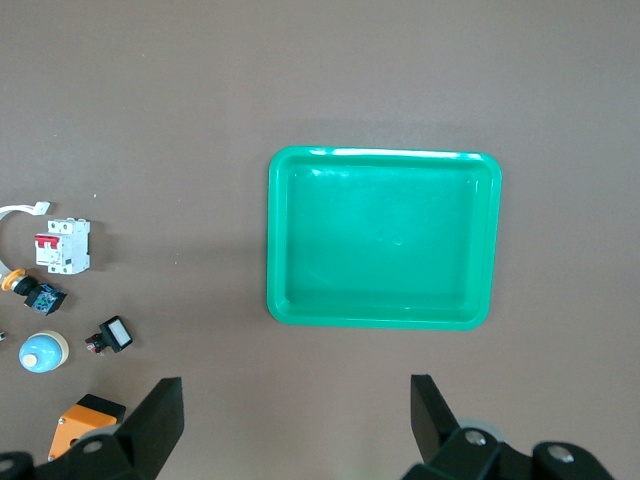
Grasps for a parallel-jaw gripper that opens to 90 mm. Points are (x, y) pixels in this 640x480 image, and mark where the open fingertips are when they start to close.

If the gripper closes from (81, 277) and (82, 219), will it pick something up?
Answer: No

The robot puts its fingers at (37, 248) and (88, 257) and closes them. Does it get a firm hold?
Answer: Yes

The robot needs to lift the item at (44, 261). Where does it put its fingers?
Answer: [[59, 216], [72, 276]]

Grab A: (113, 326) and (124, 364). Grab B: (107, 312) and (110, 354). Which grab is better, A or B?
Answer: B

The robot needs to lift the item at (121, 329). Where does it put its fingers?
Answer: [[100, 311], [125, 357]]

